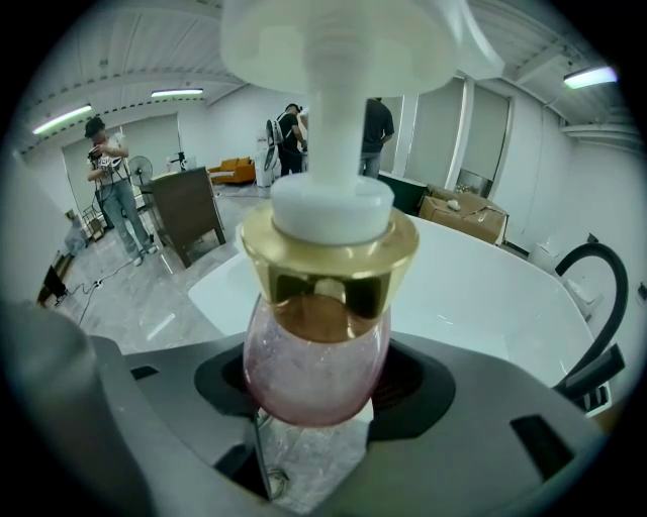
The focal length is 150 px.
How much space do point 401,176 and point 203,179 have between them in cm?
269.4

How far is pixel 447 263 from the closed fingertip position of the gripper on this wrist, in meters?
0.53

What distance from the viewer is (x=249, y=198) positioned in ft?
8.19

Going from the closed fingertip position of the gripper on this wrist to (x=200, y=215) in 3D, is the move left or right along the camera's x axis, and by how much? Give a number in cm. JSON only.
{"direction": "left", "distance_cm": 100.0}

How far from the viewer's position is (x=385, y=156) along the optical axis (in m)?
2.25

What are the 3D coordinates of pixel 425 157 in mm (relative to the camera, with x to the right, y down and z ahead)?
(1670, -1618, 1968)

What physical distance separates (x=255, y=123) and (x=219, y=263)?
3699mm

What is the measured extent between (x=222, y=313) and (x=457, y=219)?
1.71 metres

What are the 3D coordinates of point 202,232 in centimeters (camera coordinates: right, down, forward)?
(-103.3, -19.5, 110.1)

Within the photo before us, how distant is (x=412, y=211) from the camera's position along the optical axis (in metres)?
2.12

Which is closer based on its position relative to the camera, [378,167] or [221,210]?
[378,167]

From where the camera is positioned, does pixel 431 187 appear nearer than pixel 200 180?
No

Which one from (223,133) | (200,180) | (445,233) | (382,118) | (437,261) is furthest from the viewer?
(223,133)

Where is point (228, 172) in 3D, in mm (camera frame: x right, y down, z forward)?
(-2352, -2082, 3170)

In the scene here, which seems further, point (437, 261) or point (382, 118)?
point (382, 118)

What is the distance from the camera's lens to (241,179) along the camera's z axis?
3189 millimetres

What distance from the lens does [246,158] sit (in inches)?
128.56

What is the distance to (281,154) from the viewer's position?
2.08 meters

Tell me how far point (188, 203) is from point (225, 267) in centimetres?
109.3

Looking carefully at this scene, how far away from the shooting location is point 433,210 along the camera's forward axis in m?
1.22

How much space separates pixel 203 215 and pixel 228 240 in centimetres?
37.8

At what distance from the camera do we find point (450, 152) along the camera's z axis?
1.74m

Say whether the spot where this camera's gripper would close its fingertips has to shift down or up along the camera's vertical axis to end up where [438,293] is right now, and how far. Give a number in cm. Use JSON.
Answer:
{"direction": "down", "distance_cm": 5.9}

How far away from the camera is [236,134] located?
3.10 meters

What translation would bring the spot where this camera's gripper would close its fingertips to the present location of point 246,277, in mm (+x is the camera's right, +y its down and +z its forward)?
(-153, -8, 188)

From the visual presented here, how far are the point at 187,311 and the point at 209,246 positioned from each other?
2.411 feet

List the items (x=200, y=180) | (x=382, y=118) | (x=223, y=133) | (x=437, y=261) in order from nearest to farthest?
(x=437, y=261) → (x=200, y=180) → (x=382, y=118) → (x=223, y=133)
